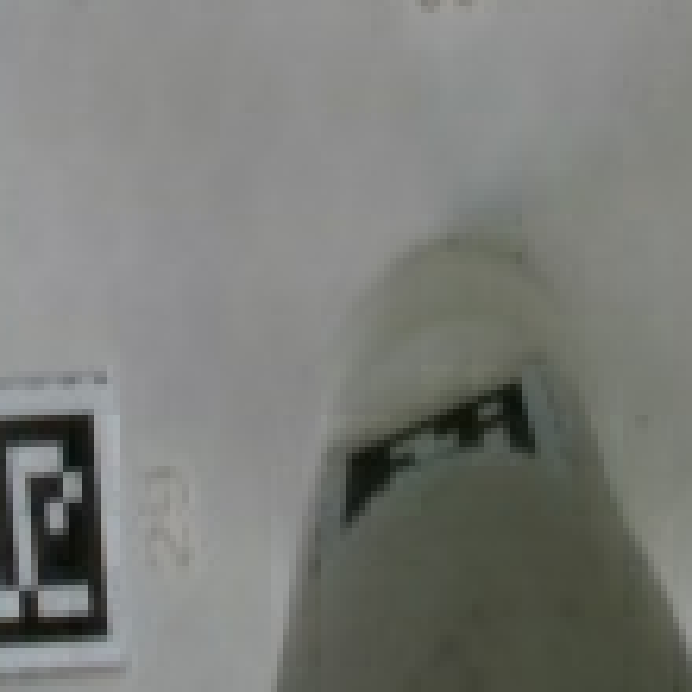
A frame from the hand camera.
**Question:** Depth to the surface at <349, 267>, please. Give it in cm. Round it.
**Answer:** 14 cm.

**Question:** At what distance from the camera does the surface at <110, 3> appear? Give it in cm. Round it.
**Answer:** 14 cm.

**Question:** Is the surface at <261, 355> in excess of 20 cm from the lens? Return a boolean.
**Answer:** False

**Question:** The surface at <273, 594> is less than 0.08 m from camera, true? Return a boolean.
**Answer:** False

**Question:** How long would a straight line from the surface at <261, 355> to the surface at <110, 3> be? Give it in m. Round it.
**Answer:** 0.03 m.

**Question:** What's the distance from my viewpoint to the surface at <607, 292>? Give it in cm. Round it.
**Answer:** 14 cm.

